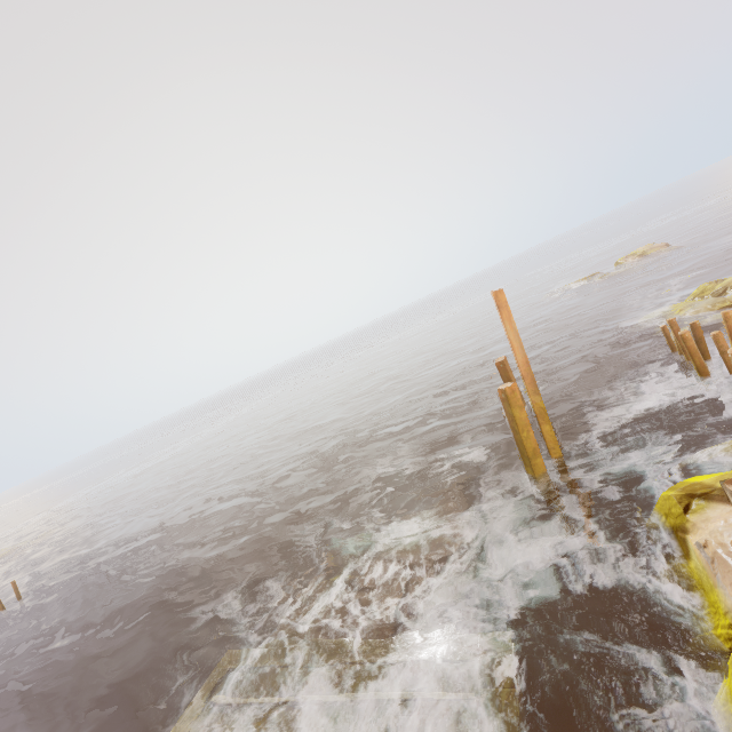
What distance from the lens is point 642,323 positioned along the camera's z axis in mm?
19000

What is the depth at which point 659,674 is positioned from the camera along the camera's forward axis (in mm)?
5449

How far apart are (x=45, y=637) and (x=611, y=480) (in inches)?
935

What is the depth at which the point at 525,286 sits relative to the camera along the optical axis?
235 feet

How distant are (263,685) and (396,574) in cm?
366

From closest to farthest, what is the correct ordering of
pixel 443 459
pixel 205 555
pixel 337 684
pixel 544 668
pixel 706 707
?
pixel 706 707 → pixel 544 668 → pixel 337 684 → pixel 443 459 → pixel 205 555

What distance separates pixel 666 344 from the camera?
1608 cm

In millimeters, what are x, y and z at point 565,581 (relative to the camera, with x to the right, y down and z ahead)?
(4250, 4591, 7793)

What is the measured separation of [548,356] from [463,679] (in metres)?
20.6

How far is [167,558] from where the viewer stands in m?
18.9

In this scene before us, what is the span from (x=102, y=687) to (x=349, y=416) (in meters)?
21.9

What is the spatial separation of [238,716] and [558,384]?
1723cm

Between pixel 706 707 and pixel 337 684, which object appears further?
pixel 337 684

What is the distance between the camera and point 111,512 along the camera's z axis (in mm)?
37219

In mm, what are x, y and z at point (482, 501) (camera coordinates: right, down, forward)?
(3660, 4273, 11539)

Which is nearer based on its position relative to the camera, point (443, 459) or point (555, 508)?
point (555, 508)

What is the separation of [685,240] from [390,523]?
49513 millimetres

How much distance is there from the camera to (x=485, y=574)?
871cm

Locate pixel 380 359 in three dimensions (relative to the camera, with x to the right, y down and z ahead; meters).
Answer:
(2.41, -1.06, 61.66)

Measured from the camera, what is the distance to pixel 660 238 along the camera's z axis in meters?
52.1

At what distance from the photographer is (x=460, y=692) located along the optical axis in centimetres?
583

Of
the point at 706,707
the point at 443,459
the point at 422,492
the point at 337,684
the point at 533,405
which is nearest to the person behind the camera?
the point at 706,707

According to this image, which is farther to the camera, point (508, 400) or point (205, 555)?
point (205, 555)
